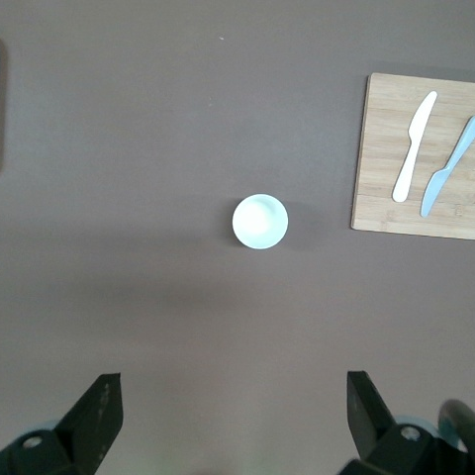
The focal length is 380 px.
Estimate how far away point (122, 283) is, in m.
0.620
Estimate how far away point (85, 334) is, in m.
0.629
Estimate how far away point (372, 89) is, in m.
0.583
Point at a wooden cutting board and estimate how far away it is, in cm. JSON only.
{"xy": [473, 208], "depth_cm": 61.0}
